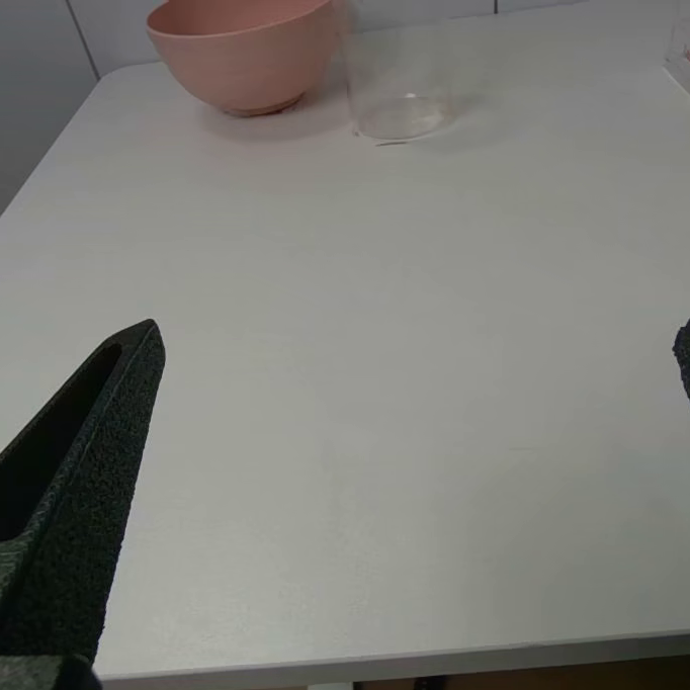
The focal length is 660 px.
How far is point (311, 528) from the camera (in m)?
0.249
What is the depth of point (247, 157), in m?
0.468
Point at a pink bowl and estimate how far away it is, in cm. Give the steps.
Position in the image: (246, 49)
Opposite edges: (161, 57), (330, 57)
Apparent size = 330 - 161 = 169 px
True size ≈ 12.4 cm
Distance from the camera = focal length × true size / apparent size = 660 × 12.4 / 169 = 48.4 cm
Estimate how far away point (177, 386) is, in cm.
31.2
